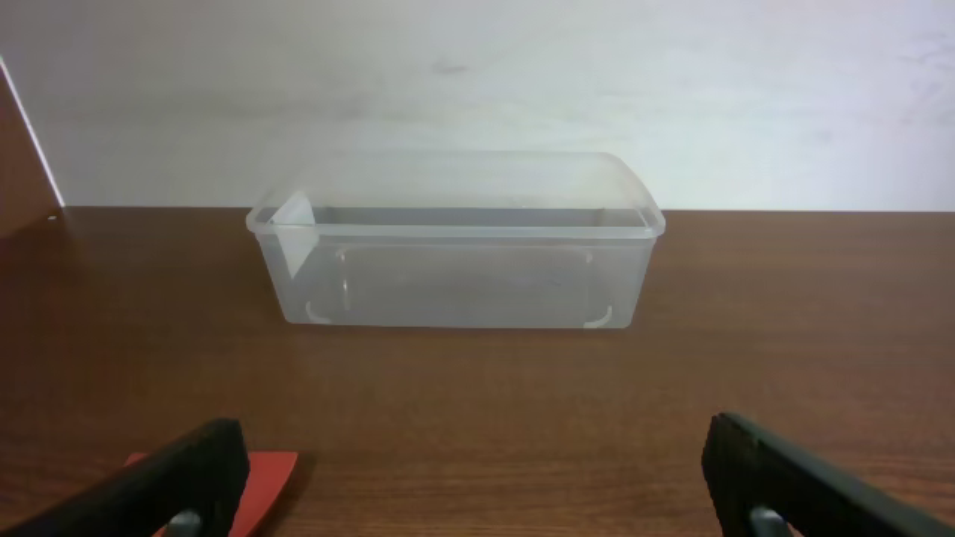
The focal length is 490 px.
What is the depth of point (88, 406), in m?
0.33
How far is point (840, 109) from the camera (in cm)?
56.4
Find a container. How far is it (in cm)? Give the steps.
Pixel: (475, 239)
Endpoints: (258, 240), (655, 240)
Size in the image = 655 − 258 = 397 px
True size ≈ 29.0 cm
Distance = focal length × true size ÷ size in the image = 490 × 29.0 ÷ 397 = 35.8 cm
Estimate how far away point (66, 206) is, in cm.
64.1
